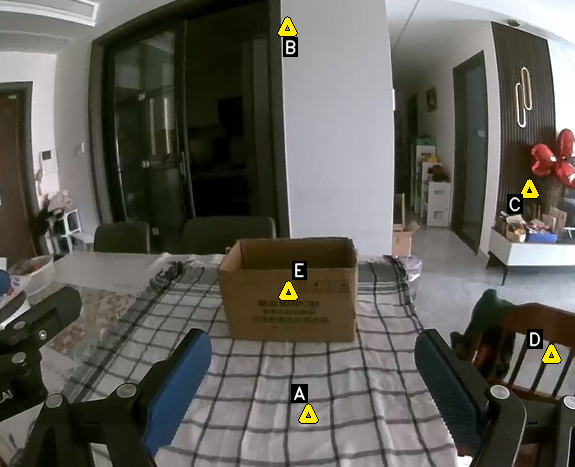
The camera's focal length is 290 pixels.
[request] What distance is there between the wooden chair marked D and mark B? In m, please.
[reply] 1.81
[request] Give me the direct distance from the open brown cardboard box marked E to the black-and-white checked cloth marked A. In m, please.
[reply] 0.20
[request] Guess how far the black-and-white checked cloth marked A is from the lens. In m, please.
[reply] 0.34
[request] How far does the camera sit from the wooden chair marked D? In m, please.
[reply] 0.35
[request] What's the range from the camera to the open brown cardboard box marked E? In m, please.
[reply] 0.46
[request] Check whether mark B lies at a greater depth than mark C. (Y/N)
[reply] N
